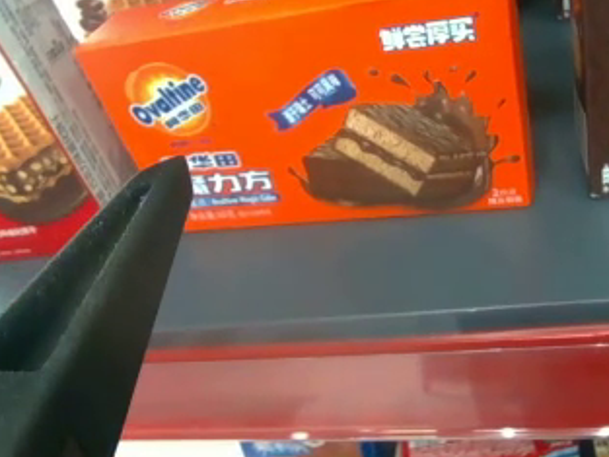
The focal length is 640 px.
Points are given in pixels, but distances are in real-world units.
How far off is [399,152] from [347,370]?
0.091 metres

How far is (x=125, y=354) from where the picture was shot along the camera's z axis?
10.3 cm

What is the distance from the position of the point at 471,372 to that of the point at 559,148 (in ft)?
0.396

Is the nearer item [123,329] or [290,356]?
[123,329]

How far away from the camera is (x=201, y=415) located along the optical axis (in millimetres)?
273

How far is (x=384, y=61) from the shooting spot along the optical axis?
241 mm

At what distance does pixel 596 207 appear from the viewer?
247mm

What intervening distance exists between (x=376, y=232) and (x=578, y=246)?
85 millimetres

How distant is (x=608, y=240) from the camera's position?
233 mm

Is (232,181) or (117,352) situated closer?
(117,352)

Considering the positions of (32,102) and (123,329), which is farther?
(32,102)

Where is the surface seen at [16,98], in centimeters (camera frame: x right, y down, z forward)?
(-11.3, -5.2, 27.0)

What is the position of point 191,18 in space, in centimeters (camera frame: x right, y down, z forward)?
(-4.4, -8.4, 26.3)

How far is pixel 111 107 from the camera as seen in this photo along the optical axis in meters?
0.288

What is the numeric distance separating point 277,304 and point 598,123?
14.4 cm

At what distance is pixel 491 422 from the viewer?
9.08 inches

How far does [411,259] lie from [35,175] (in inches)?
6.58

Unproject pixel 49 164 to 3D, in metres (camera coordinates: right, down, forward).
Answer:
(-0.108, -0.027, 0.289)

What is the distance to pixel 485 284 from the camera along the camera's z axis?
0.234 m

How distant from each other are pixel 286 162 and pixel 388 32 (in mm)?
74

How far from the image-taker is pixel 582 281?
221mm
